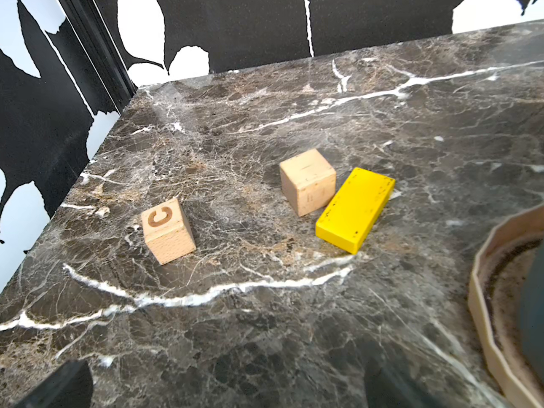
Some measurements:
Input: Pick the nearer of point x=103, y=197 and point x=364, y=339.
Output: Point x=364, y=339.
Input: How much distance separates the camera from point x=7, y=339?
Output: 17.9 cm.
Input: How far away does point x=222, y=334 sit from the point where this was shot?
Output: 16.9 cm.
Input: Distance, point x=7, y=339 to point x=529, y=370?
Output: 31.0 cm.
Input: What distance is point x=529, y=370 from the camera at?
Output: 14.6 cm.
